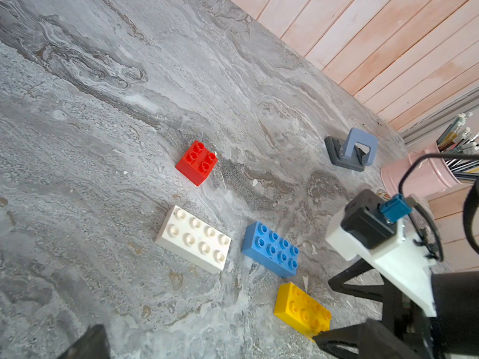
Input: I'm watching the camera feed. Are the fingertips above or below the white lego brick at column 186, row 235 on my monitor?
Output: below
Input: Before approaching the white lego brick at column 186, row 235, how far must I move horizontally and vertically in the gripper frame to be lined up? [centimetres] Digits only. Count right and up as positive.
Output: [-4.1, -4.6]
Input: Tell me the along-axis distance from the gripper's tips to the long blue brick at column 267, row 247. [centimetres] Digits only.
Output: 15.3
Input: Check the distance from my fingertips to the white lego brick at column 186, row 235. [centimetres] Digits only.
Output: 13.3
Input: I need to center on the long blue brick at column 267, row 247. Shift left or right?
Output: right
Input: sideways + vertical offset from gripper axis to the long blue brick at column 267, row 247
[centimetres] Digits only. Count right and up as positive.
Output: [3.5, -8.8]
